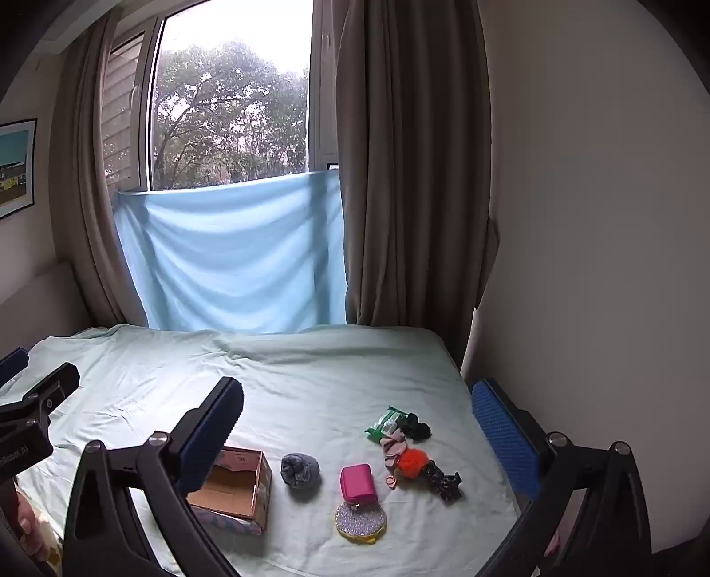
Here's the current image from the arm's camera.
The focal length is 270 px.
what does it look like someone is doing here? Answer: it looks like small items are being sorted or packed using hand-held grippers.
ok so the green wipes pack located at (385, 422) and the grey rolled sock located at (301, 472), which one is further away from the camera in this shot Answer: Ranking the green wipes pack located at (385, 422) and the grey rolled sock located at (301, 472) by depth, the farther comes out as the green wipes pack.
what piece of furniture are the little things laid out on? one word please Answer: bed
Measure how far the pink pouch located at (357, 485) and the green wipes pack located at (385, 422) are from each other. (in centimeters) Answer: The actual distance between the pink pouch located at (357, 485) and the green wipes pack located at (385, 422) is close to 19.5 cm.
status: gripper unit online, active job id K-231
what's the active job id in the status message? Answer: it's K-231
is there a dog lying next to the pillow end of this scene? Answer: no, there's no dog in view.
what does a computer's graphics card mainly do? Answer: it mainly handles drawing the images and video you see on the screen.
